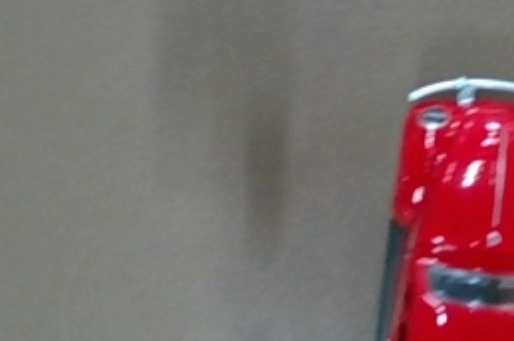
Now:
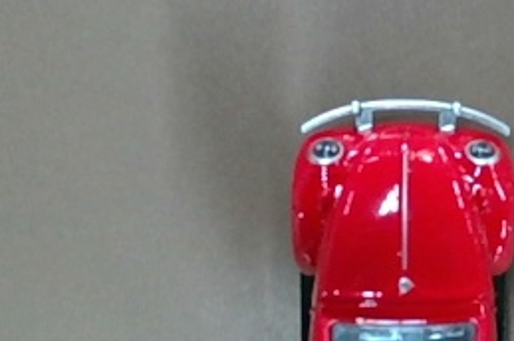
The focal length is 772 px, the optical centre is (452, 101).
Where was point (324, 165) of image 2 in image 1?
moved
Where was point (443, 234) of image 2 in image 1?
moved
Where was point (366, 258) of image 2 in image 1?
moved
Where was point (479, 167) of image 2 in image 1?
moved
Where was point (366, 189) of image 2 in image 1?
moved
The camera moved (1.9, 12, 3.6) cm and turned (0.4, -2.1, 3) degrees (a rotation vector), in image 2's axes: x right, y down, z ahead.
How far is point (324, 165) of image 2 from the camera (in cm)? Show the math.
Same point in image 1: it moved, so can't triangulate
Depth: about 14.3 cm
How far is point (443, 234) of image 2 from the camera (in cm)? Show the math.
Same point in image 1: it moved, so can't triangulate
Depth: about 13.7 cm
